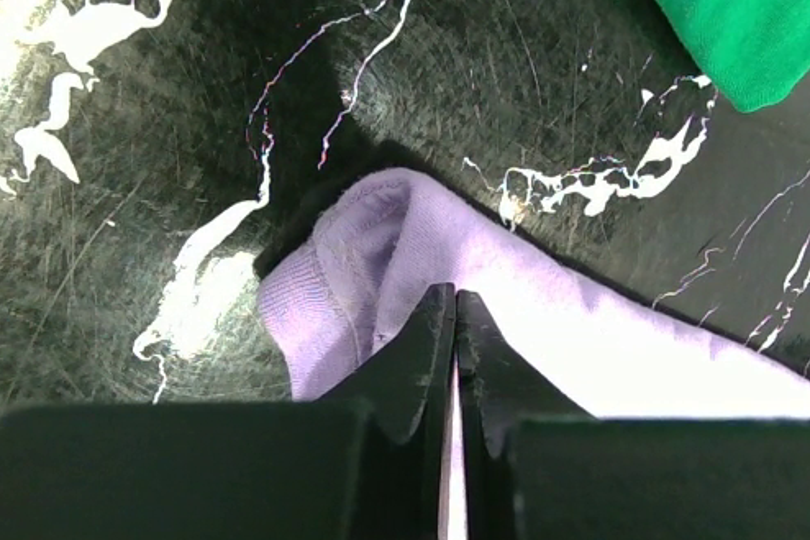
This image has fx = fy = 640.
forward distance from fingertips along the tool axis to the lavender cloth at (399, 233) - 1.0 centimetres.
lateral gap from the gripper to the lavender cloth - Left by 1.3 centimetres.
